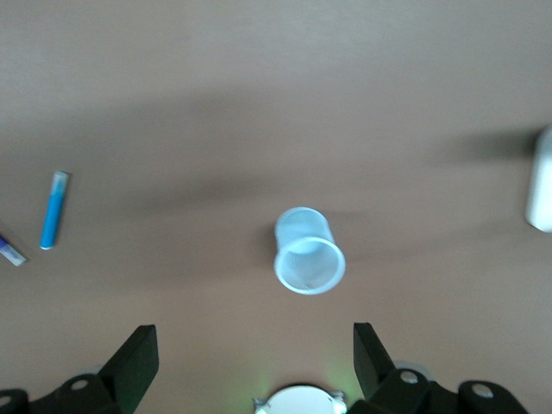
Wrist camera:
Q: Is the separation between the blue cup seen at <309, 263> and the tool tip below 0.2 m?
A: no
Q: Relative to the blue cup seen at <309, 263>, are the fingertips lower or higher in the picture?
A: lower
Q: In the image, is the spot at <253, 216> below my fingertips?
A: no
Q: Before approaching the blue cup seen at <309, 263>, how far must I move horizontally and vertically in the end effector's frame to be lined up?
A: right: 0.062 m and down: 0.066 m
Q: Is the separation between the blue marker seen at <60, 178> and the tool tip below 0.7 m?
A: yes
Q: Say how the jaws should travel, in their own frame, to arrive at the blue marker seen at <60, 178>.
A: left: 0.299 m, up: 0.065 m and forward: 0.326 m
